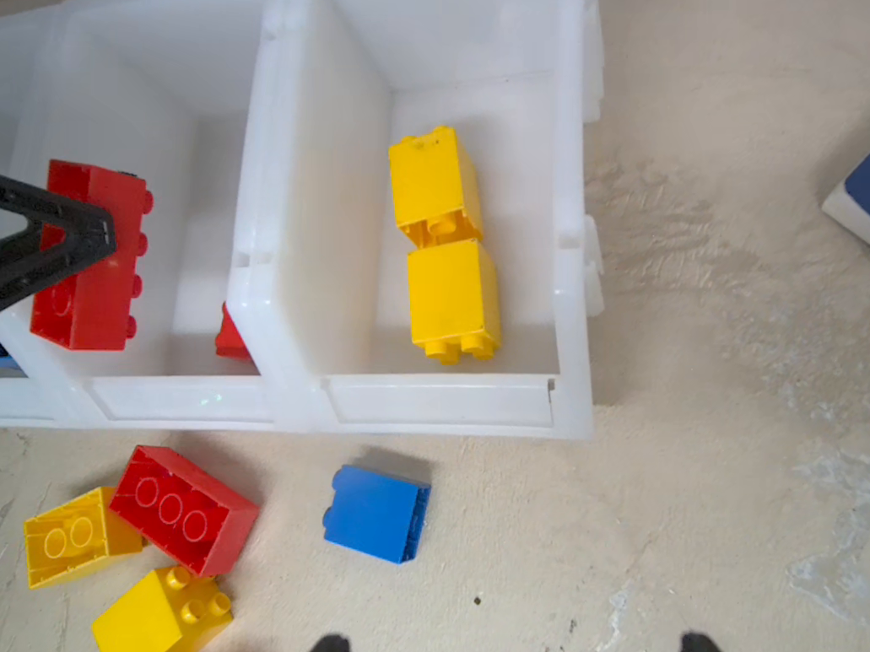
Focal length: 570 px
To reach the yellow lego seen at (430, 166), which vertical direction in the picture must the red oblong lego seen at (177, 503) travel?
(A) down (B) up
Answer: (B)
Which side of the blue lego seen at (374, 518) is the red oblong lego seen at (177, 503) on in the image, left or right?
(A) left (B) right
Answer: (A)
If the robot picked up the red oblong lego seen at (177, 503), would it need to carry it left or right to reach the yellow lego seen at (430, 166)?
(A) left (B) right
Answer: (B)
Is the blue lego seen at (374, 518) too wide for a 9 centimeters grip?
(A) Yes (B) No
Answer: (B)
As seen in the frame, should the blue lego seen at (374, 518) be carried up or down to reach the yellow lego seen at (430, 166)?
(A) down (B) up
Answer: (B)
